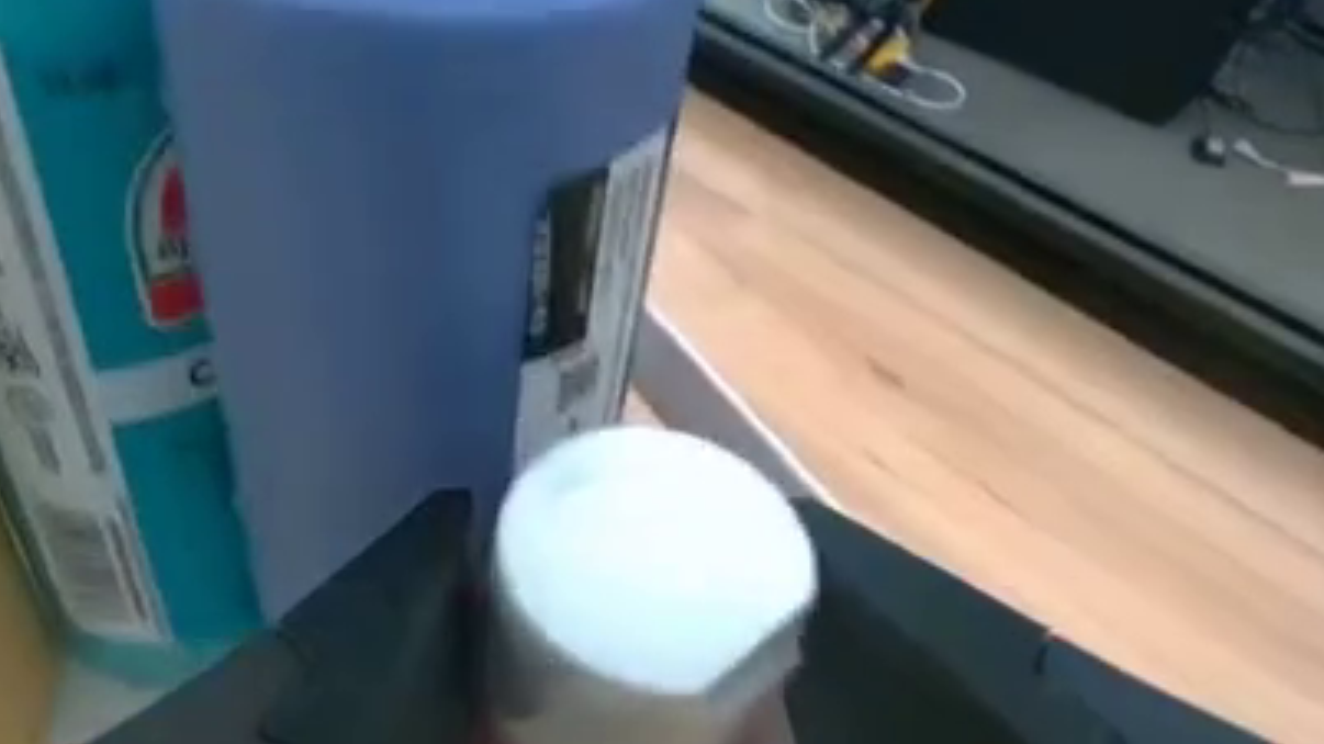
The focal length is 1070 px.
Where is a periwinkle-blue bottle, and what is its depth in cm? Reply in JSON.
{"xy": [433, 162], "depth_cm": 8.4}
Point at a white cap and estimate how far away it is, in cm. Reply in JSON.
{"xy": [643, 587], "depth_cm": 8.8}
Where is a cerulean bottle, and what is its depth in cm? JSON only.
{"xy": [34, 294], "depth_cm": 11.8}
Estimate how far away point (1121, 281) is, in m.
0.268
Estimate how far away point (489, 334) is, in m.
0.098
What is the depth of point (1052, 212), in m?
0.278
